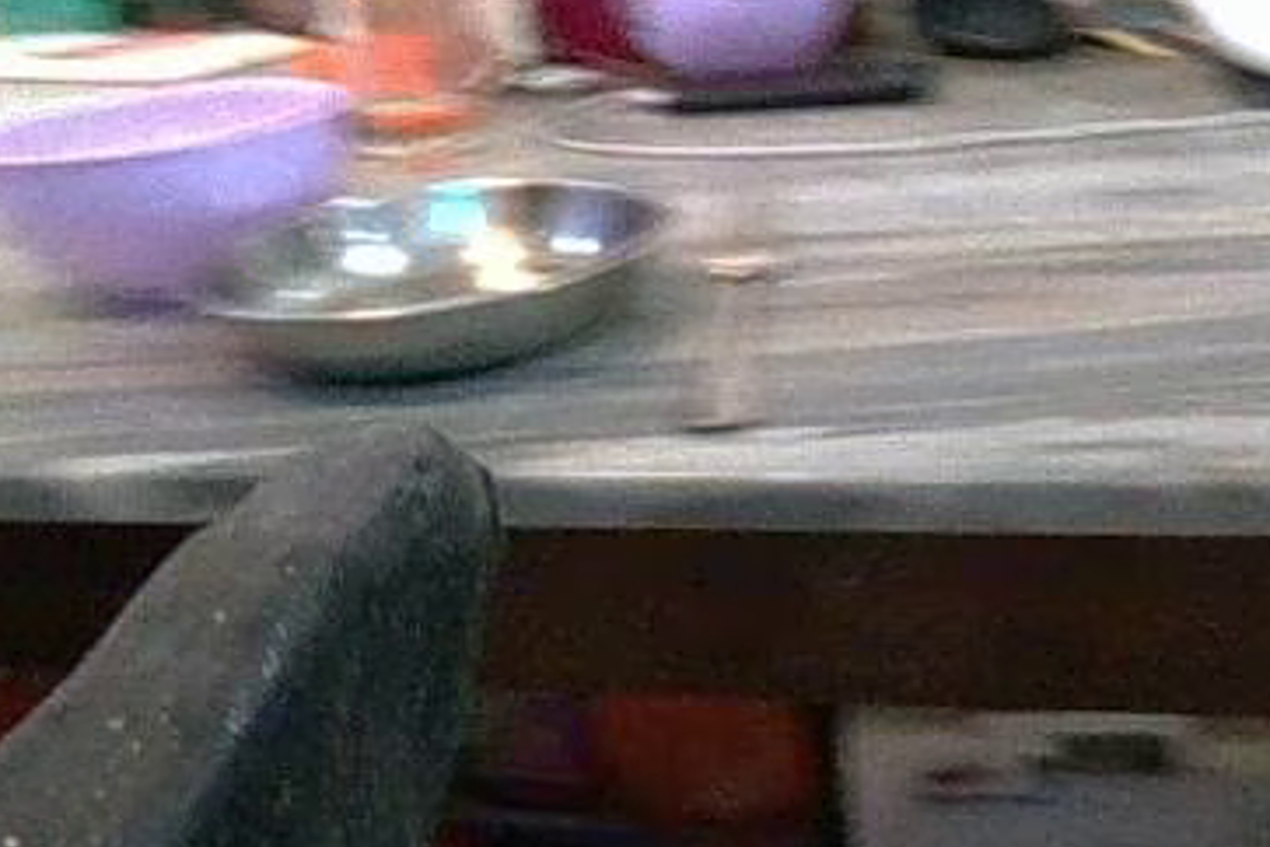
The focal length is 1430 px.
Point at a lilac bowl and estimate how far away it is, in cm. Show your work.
Location: (131, 194)
Opposite edges: (4, 227), (346, 156)
Size in pixels = √((346 - 4)² + (227 - 156)²) = 349 px
Real size ≈ 11.9 cm
Distance = focal length × real size / size in pixels = 1430 × 11.9 / 349 = 48.8 cm
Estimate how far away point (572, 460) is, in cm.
37.9
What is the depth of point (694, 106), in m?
0.79
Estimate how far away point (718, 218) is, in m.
0.58
